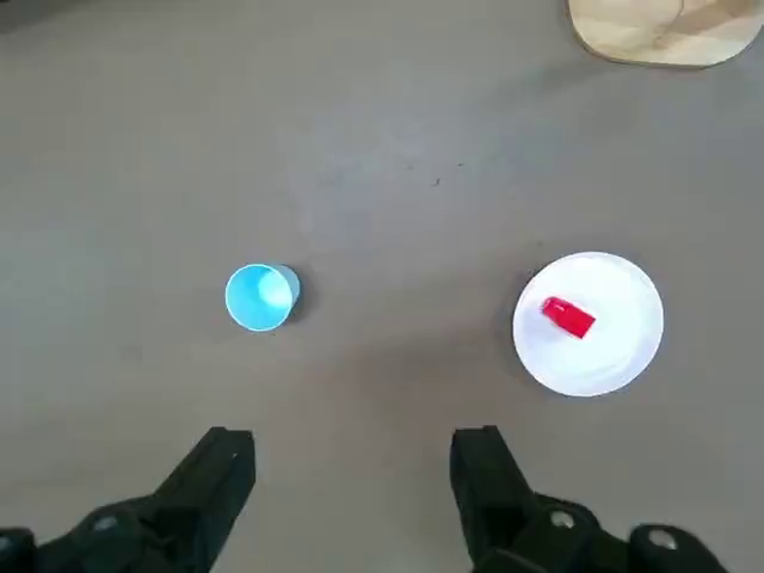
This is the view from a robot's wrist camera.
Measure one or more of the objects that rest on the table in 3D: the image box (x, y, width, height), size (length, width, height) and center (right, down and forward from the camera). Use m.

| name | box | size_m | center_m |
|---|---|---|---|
| blue cup | [226, 264, 75, 68] | [0.085, 0.079, 0.053] | [-0.140, 0.011, 0.575] |

